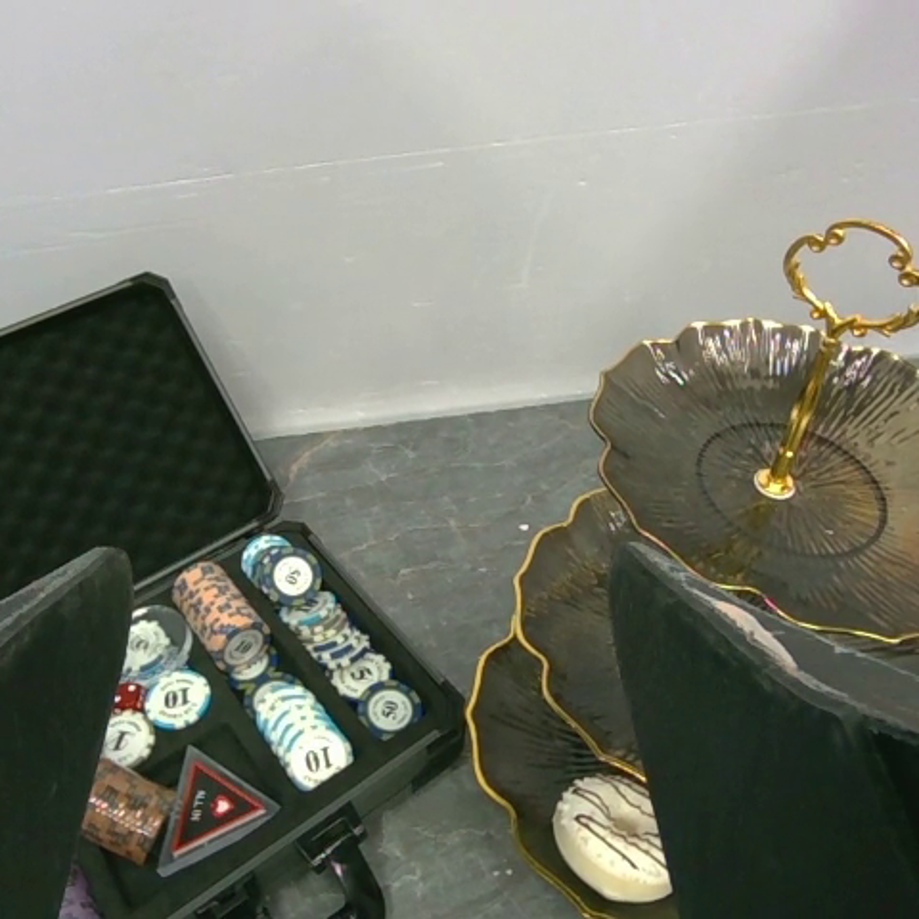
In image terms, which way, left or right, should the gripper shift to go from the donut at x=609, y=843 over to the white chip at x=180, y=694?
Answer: left
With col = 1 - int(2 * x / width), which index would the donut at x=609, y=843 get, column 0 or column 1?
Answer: column 0
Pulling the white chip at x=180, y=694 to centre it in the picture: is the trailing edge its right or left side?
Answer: left
